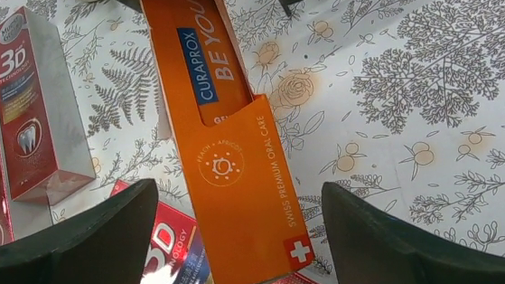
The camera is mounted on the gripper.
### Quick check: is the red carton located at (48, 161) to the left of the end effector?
yep

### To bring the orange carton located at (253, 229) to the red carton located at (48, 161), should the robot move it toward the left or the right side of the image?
left

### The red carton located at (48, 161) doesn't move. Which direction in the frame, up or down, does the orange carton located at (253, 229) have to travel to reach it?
up

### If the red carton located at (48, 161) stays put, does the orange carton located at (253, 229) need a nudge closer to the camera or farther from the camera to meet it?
farther

